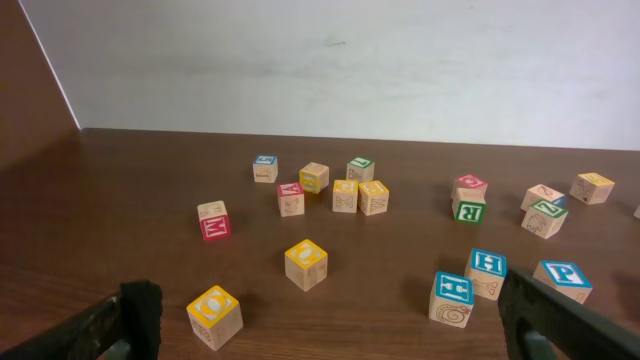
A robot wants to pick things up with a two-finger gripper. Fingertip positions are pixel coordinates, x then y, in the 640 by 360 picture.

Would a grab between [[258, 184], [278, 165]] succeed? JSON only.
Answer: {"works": true}

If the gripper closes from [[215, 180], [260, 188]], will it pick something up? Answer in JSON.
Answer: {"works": false, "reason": "misses"}

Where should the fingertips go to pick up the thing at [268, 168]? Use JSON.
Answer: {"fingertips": [[249, 173], [283, 175]]}

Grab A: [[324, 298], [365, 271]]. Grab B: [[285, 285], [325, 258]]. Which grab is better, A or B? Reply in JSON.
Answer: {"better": "B", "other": "misses"}

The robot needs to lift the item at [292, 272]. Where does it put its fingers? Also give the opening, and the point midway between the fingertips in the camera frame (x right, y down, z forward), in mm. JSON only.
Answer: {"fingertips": [[274, 290], [333, 254]], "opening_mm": 75, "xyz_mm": [-14, 90, 322]}

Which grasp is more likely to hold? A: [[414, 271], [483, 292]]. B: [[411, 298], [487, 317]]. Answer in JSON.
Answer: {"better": "B", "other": "slips"}

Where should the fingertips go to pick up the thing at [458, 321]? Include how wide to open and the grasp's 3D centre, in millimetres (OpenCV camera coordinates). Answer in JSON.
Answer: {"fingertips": [[417, 297], [480, 313]], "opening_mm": 53, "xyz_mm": [113, 111, 287]}

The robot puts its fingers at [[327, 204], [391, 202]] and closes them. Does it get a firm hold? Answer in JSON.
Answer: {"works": true}

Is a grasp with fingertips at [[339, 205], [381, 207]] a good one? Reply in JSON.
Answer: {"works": false, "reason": "too_narrow"}

